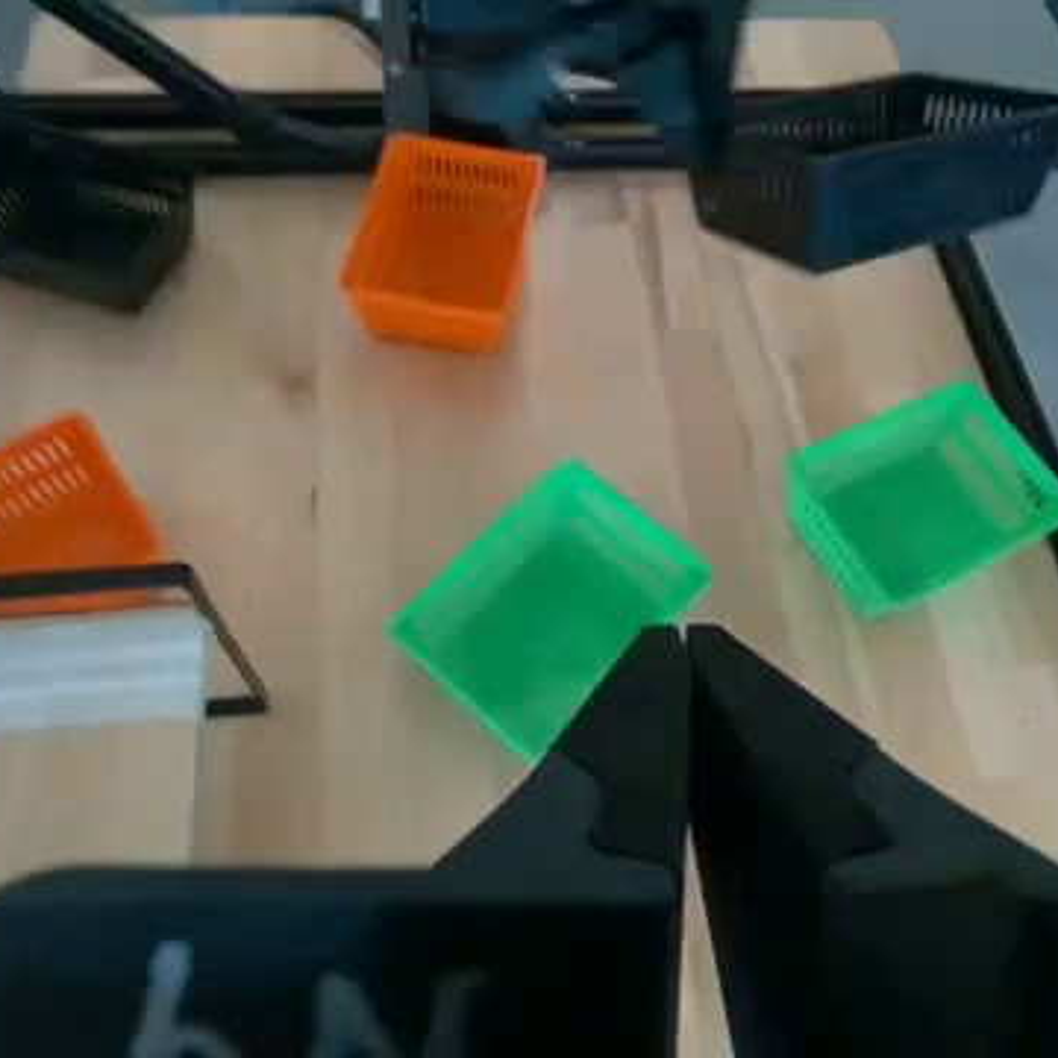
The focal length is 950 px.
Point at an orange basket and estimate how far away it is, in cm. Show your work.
Pixel: (436, 254)
Edge pixels: (358, 226), (525, 260)
Span in the image = √((525 − 358)² + (260 − 226)²) = 170 px
True span ≈ 12.7 cm
Distance = focal length × true span ÷ span in the image = 950 × 12.7 ÷ 170 = 71.0 cm
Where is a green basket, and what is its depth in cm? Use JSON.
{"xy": [927, 489], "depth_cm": 64.5}
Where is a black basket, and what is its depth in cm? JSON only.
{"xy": [77, 224], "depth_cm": 68.4}
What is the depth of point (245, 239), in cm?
69.6
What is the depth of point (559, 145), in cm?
76.5
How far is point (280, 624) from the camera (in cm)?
56.1
